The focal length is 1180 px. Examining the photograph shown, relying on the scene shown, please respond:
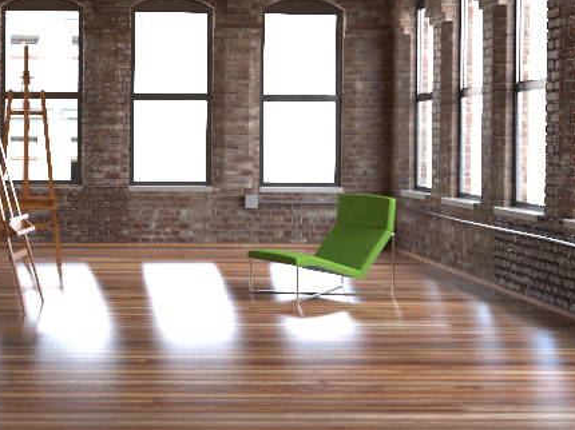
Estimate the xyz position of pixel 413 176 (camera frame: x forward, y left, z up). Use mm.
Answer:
(13259, -1365, 425)

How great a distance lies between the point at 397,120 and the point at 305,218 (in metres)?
1.51

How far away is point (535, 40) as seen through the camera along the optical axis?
9.92 m

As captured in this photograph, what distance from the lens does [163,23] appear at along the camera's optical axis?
13383 millimetres

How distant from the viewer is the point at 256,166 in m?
13.5

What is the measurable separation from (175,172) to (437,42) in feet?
11.2

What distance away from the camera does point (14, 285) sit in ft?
31.8

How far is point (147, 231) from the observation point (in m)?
13.3

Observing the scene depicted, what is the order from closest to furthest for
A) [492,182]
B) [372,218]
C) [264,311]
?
[264,311] < [372,218] < [492,182]

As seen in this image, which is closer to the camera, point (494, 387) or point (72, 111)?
point (494, 387)

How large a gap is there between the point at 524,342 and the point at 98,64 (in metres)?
6.96

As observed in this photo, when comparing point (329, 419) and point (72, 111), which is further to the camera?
point (72, 111)

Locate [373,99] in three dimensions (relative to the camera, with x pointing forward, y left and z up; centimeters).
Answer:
(1367, -97, 132)

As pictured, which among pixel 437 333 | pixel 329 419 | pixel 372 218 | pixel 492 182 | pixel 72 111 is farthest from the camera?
pixel 72 111

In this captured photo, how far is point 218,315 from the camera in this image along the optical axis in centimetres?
836

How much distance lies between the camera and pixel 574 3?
8.82 meters

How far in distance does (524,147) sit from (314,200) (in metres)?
3.88

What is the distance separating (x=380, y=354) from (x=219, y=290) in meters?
2.87

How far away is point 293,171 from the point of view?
45.0ft

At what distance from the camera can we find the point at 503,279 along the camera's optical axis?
1013 cm

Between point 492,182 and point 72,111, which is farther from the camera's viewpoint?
point 72,111

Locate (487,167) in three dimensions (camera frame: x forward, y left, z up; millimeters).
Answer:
(10519, -1703, 418)

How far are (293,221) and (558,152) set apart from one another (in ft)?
16.5
